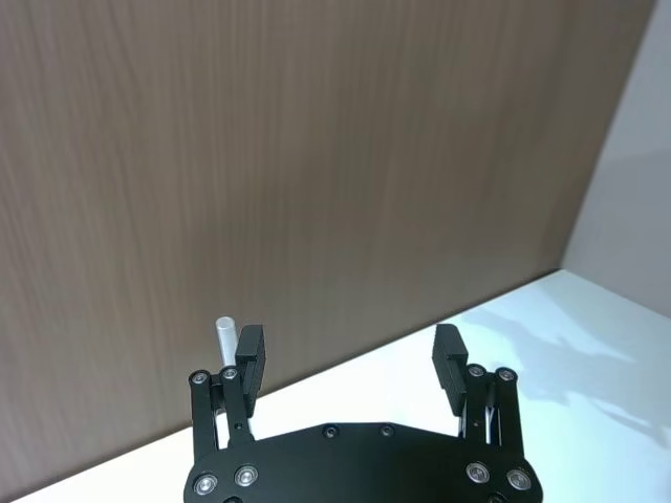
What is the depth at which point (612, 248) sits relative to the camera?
66.8 centimetres

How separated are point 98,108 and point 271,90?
4.47 inches

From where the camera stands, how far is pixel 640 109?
594 millimetres

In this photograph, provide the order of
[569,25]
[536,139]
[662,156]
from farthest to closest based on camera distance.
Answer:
[662,156] → [536,139] → [569,25]

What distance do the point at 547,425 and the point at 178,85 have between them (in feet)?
1.506

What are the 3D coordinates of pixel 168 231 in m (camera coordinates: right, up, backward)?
(-0.120, 0.016, -0.296)

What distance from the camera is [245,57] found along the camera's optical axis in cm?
27.6

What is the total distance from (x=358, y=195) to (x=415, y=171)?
74mm

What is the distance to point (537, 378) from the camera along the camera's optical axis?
0.485 meters

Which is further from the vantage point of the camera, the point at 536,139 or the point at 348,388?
the point at 536,139

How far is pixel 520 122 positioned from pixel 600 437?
35.7cm

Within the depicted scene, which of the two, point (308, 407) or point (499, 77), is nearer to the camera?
point (308, 407)

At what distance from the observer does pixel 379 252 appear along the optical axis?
440 mm

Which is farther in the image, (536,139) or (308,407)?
(536,139)

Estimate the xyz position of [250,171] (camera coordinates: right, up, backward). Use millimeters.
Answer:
(-64, 63, -314)

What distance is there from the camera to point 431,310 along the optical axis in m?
0.553

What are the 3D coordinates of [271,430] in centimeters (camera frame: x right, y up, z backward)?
(-5.8, -16.1, -37.4)

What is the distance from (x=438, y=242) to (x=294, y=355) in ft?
0.707

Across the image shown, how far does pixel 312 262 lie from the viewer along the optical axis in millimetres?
392

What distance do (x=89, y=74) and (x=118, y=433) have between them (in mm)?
283

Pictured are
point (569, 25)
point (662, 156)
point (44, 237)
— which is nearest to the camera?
point (44, 237)

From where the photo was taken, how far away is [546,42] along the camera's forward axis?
17.88 inches

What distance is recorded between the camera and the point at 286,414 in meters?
0.393
